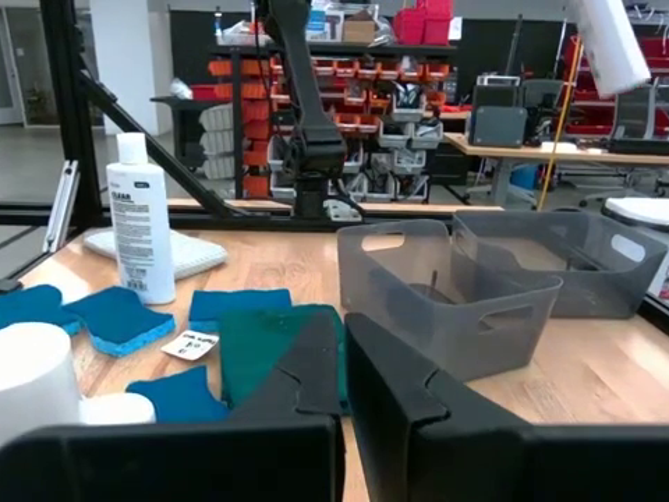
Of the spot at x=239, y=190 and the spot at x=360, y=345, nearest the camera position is the spot at x=360, y=345.
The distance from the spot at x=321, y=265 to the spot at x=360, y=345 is 20 inches.
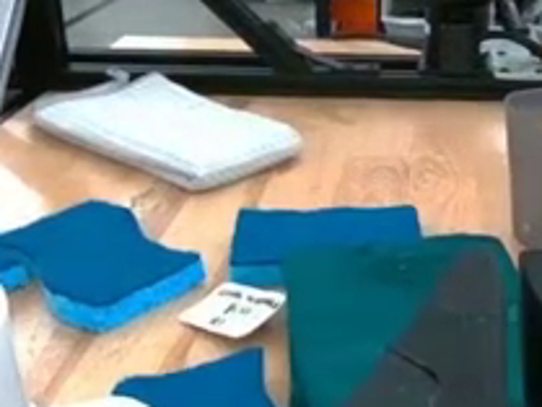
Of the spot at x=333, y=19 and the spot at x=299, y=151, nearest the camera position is the spot at x=299, y=151.
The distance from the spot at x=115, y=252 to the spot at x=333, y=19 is 92 inches.
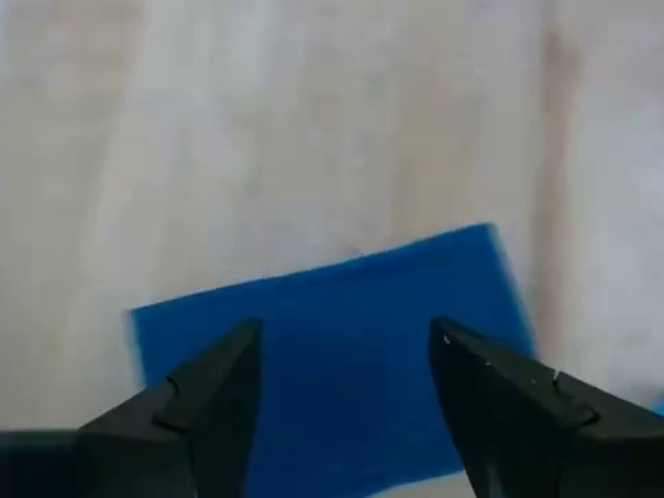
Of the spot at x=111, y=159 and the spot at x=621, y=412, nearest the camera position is the spot at x=621, y=412.
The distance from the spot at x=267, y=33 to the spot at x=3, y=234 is 4 inches.
